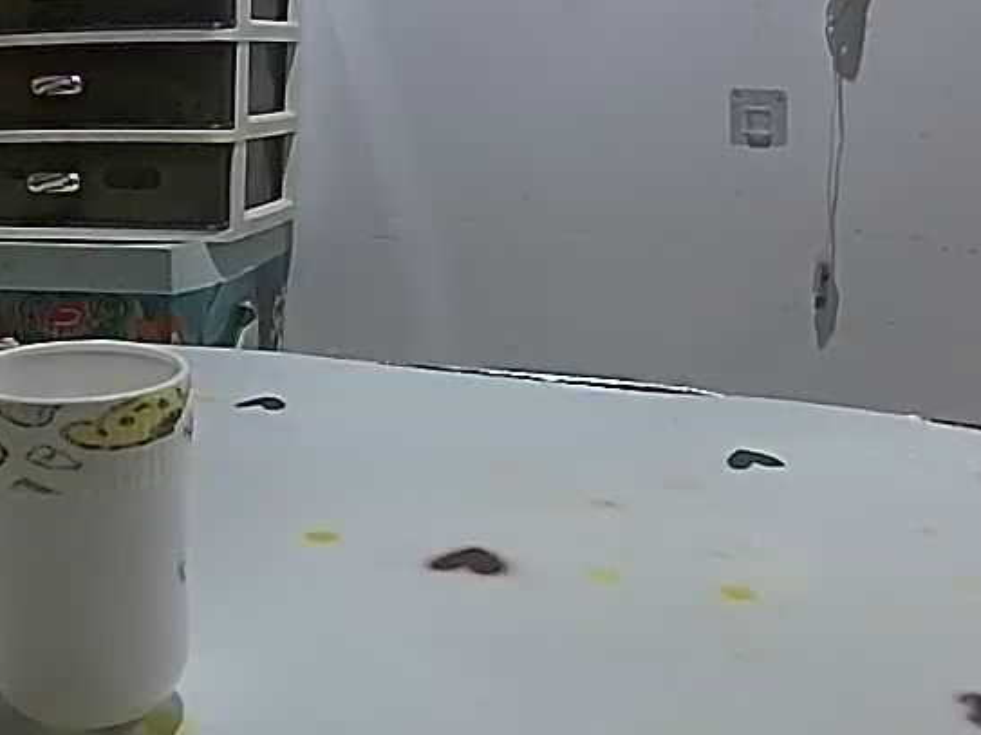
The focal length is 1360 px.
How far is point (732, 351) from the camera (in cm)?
126.7
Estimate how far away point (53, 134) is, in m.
1.144
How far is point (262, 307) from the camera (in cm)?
129.5
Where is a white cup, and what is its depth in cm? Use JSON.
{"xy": [78, 436], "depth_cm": 33.2}
